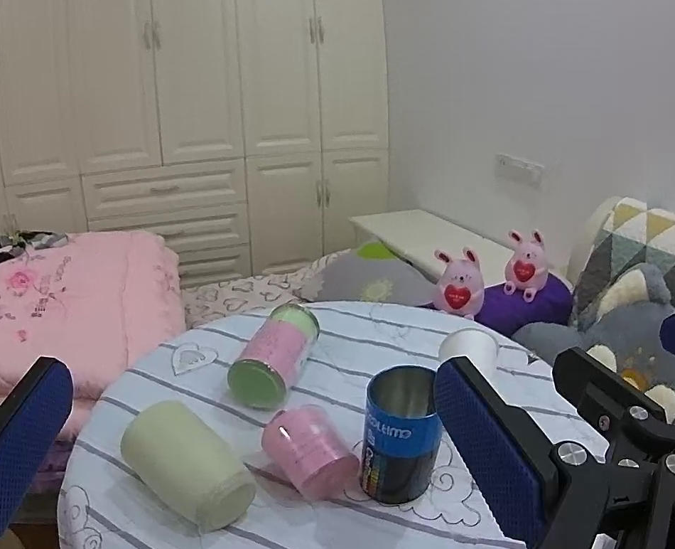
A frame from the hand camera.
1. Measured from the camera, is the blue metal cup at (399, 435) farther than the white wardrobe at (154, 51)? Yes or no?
No.
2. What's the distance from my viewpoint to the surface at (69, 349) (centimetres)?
79.4
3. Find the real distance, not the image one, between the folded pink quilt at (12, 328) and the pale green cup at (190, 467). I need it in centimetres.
81.0
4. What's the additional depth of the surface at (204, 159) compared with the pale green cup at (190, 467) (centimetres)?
164.0
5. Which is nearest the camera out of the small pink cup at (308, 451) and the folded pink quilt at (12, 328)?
small pink cup
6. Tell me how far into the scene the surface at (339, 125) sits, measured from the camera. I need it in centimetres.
215.6
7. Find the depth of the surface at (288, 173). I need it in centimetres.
213.3
